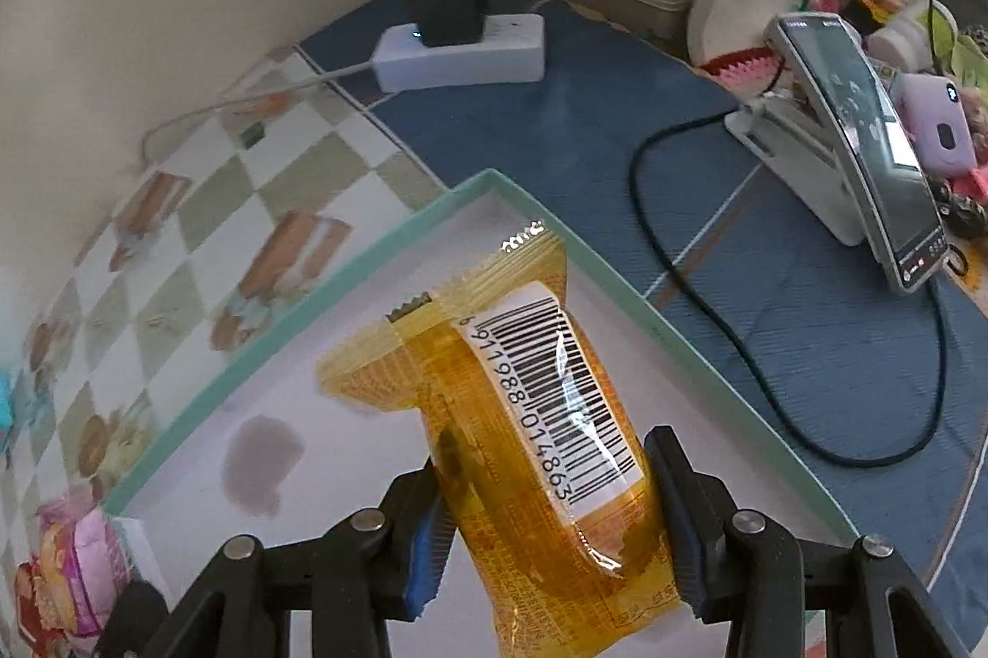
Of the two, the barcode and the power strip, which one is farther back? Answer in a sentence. The power strip is deeper.
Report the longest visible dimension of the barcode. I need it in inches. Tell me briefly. Probably 1.8 inches.
